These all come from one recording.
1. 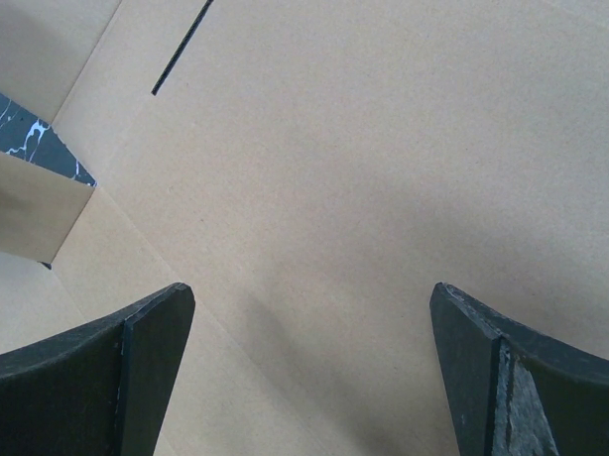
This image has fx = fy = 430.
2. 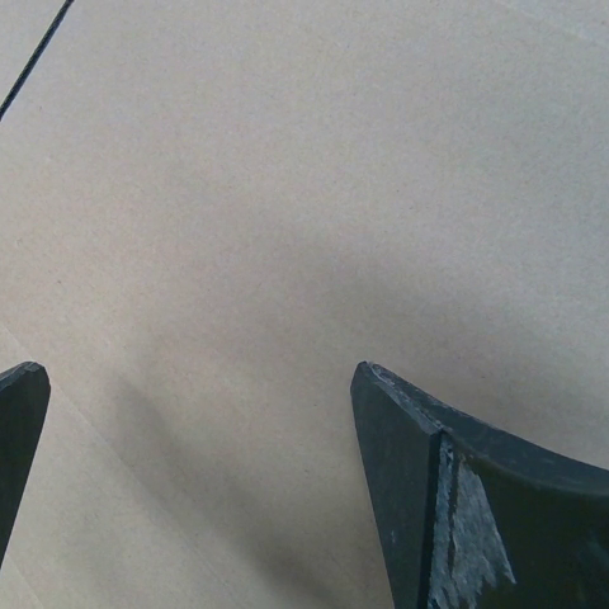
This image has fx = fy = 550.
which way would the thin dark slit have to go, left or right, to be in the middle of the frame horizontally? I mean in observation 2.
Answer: right
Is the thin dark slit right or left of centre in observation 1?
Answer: left
